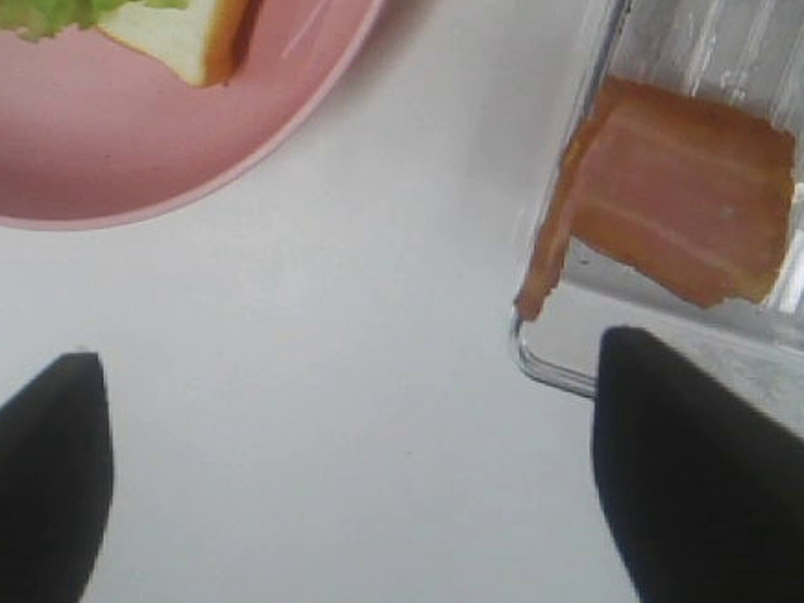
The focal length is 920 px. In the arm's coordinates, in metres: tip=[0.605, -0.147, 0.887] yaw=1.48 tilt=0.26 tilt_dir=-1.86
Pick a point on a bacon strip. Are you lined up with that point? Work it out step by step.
Bacon strip: at (675, 193)
Where the gripper would land: (476, 151)
Gap right in the image: about 0.049 m
Gap up in the image: about -0.003 m
Image right, in the arm's axes = (cos(yaw), sin(yaw)) = (cos(1.48), sin(1.48)) = (0.091, 0.996)
Image up, in the arm's axes = (-sin(yaw), cos(yaw)) = (-0.996, 0.091)
Move = gap right * image right + gap up * image up = 0.049 * (0.091, 0.996) + (-0.003) * (-0.996, 0.091) = (0.007, 0.049) m
Goal = tip + move = (0.605, -0.147) + (0.007, 0.049) = (0.612, -0.098) m
Distance to move = sqrt(0.007^2 + 0.049^2) = 0.049 m
Lined up (within 0.02 m)? 0.049 >= 0.02, so no
